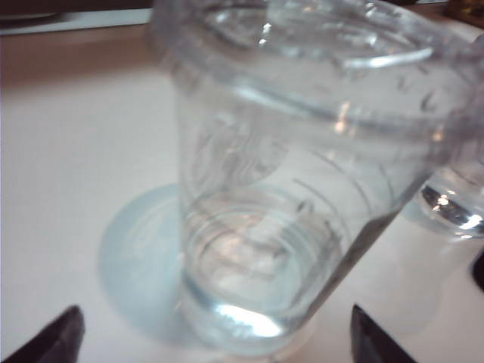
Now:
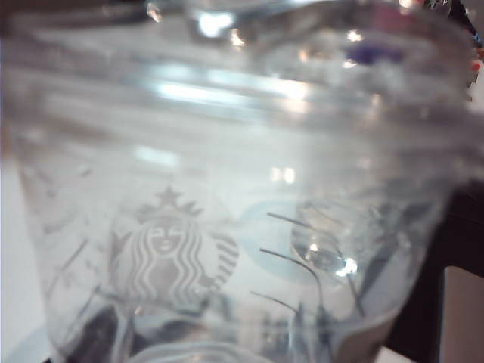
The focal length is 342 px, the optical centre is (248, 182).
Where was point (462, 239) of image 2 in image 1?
out of view
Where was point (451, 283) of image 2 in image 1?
out of view
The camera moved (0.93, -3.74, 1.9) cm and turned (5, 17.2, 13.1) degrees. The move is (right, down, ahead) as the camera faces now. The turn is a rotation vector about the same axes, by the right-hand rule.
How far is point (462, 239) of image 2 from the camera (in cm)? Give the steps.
Match in image 1: out of view, so can't triangulate
Depth ≈ 30.7 cm
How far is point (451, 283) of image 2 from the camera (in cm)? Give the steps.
Match in image 1: out of view, so can't triangulate
Depth ≈ 22.5 cm
